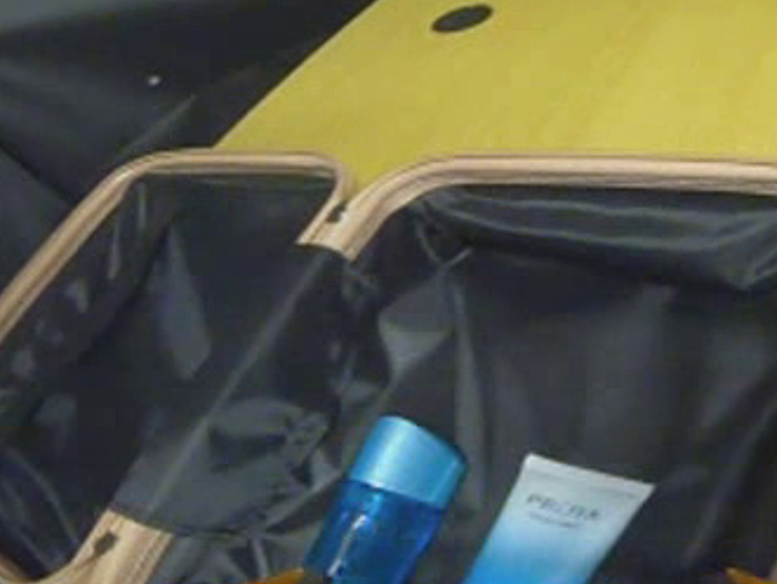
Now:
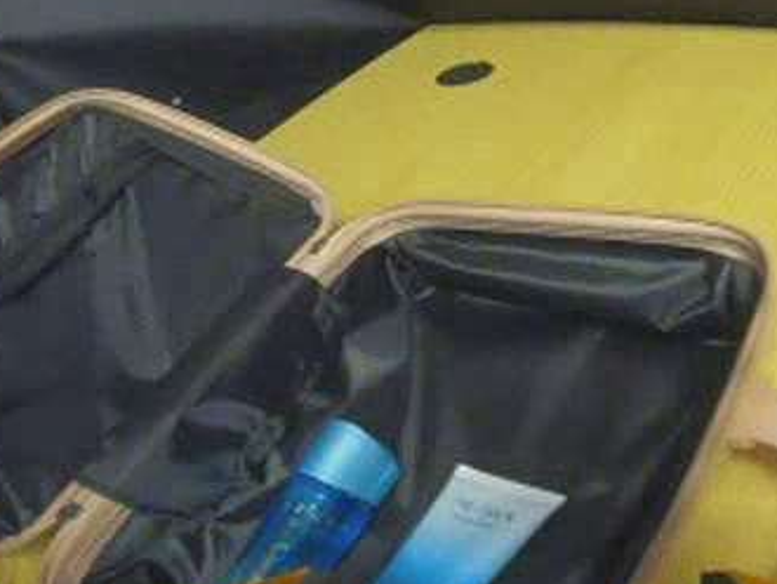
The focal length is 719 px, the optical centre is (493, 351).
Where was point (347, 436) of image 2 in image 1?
[398, 433]
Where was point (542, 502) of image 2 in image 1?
[630, 494]
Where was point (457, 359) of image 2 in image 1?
[508, 330]
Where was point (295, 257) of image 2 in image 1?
[310, 230]
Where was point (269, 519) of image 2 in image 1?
[326, 530]
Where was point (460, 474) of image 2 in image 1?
[531, 466]
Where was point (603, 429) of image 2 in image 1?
[688, 405]
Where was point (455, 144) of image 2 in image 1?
[469, 94]
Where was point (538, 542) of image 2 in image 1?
[630, 541]
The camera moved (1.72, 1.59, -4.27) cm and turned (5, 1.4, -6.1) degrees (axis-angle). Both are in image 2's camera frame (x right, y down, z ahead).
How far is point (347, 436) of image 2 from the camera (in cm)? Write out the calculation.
Match in image 1: (398, 433)
Lens distortion: too large to triangulate
Depth by eye ~ 30.2 cm
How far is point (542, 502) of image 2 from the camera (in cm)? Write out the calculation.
Match in image 1: (630, 494)
Lens distortion: too large to triangulate
Depth by eye ~ 29.6 cm
